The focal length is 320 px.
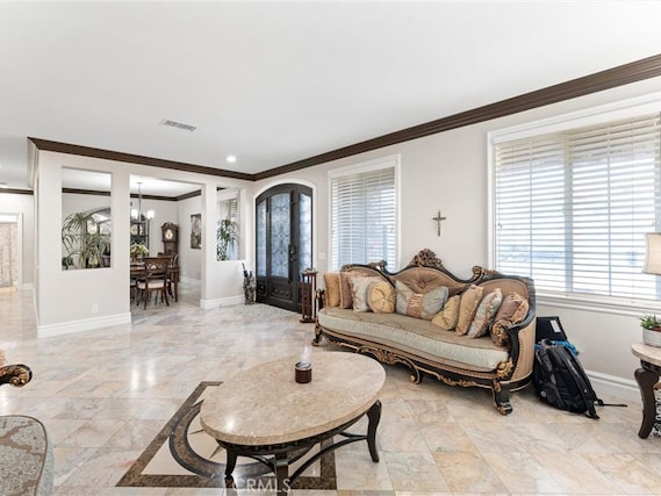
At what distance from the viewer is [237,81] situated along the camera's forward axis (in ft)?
9.25

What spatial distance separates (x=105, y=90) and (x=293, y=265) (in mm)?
3936

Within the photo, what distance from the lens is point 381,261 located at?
4.34 m

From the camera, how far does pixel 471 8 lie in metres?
2.00

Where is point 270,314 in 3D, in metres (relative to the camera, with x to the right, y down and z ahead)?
(-1.13, 1.23, 5.81)

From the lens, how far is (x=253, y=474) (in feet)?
5.95

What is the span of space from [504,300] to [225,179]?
5524 millimetres

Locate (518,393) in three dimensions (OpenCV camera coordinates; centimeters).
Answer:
(167, 130, 291)

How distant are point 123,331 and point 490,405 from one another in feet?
15.7

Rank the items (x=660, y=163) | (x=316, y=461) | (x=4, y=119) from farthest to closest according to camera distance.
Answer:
1. (x=4, y=119)
2. (x=660, y=163)
3. (x=316, y=461)

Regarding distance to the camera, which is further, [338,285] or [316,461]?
[338,285]

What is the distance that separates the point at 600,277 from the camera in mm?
2954

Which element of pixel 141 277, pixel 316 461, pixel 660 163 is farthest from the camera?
pixel 141 277

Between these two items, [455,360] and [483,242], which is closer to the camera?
[455,360]

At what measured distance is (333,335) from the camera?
3807 millimetres

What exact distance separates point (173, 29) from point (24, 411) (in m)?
3.08

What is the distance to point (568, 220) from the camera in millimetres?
3104

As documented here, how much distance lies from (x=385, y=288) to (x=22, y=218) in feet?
32.1

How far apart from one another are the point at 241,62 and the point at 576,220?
3.30 metres

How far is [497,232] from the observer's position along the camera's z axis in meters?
3.51

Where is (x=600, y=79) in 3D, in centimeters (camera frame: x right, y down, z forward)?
(233, -146, 286)

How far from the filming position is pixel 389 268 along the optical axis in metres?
4.47

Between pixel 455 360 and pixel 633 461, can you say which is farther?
pixel 455 360
